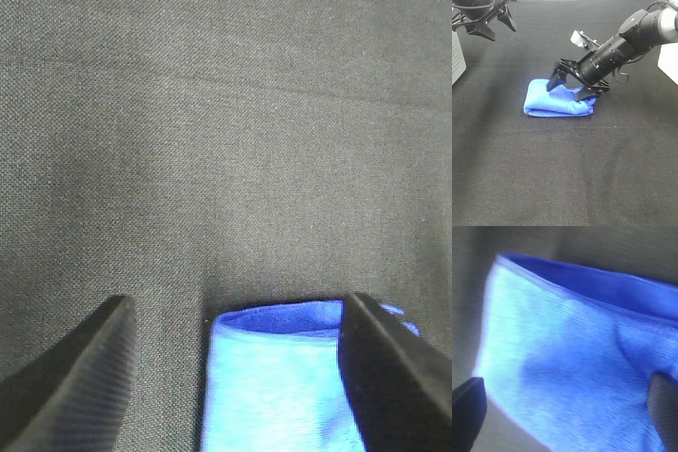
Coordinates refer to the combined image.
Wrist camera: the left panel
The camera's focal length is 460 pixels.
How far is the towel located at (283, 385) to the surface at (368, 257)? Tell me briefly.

~139 millimetres

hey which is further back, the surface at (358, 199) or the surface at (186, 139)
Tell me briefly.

The surface at (358, 199) is farther.

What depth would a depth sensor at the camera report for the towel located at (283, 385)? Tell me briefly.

The towel located at (283, 385) sits about 272 millimetres away.

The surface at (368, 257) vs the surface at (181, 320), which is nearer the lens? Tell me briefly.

the surface at (181, 320)

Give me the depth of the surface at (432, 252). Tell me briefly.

That's 393 millimetres.

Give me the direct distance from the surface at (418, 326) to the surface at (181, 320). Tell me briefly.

Straight line: 202 millimetres.

